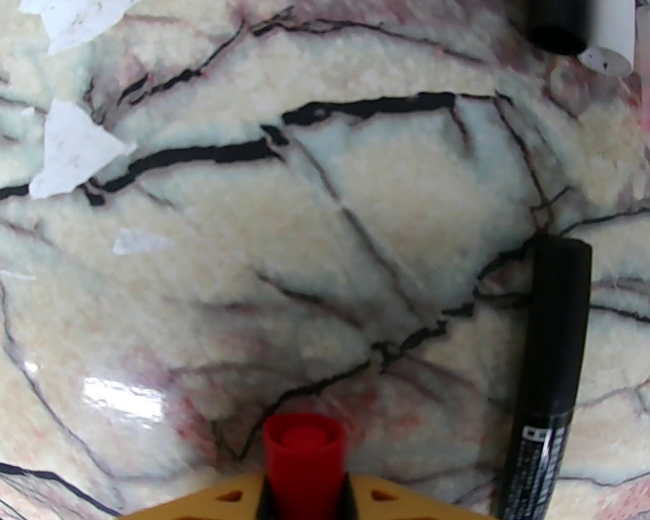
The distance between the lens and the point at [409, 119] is 8.7 centimeters.
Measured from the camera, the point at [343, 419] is 9.5 centimeters away.
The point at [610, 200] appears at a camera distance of 9.5 centimeters.
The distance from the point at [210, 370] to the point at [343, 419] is 3.1 centimeters.
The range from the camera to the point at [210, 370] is 9.1 centimeters.
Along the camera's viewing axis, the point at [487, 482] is 10.4 centimeters out.
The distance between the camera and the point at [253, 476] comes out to 8.6 centimeters.
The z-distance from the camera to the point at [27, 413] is 8.8 centimeters.
